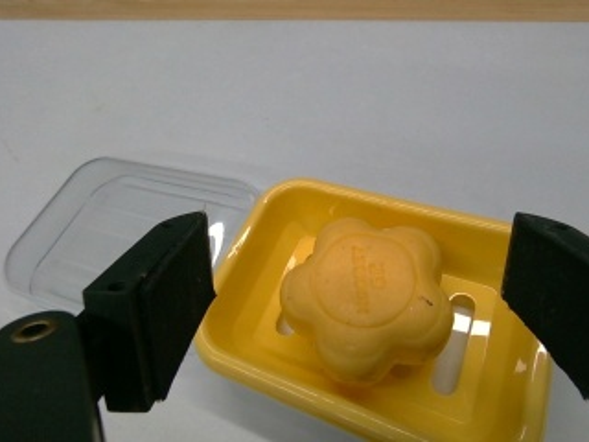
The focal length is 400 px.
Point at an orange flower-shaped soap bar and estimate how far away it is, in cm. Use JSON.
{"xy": [367, 299], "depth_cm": 13.9}
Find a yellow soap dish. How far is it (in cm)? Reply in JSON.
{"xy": [497, 382], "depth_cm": 15.0}
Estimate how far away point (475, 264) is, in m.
0.172
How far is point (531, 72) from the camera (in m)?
0.256
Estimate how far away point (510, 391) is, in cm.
13.9
